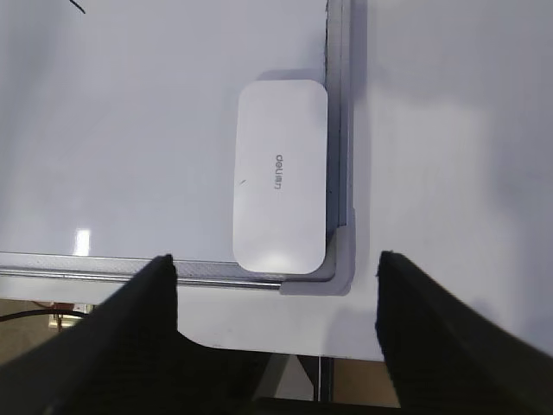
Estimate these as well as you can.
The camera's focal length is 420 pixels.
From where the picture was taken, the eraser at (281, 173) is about 282mm away.
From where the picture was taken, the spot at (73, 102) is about 352mm away.
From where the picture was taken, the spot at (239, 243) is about 283mm away.
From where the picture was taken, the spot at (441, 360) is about 81mm away.
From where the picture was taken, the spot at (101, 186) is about 337mm away.
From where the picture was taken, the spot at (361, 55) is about 328mm away.
